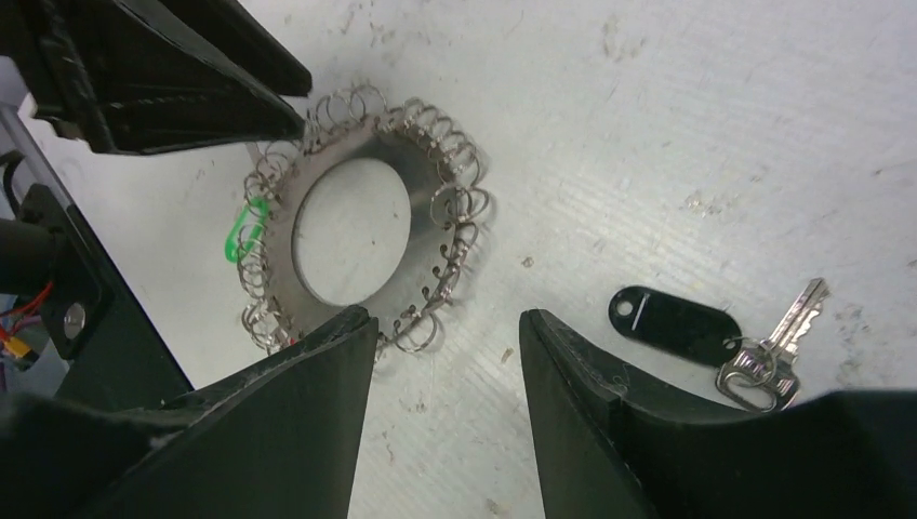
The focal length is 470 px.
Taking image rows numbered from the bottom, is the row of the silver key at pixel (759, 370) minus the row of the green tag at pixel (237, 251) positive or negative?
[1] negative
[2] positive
1

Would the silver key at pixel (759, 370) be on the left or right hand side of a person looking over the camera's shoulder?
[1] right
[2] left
1

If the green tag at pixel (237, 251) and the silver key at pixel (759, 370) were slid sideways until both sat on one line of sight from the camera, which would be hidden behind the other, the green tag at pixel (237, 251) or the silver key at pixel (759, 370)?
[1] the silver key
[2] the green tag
2

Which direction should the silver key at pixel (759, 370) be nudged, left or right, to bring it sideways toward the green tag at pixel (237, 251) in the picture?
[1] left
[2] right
1

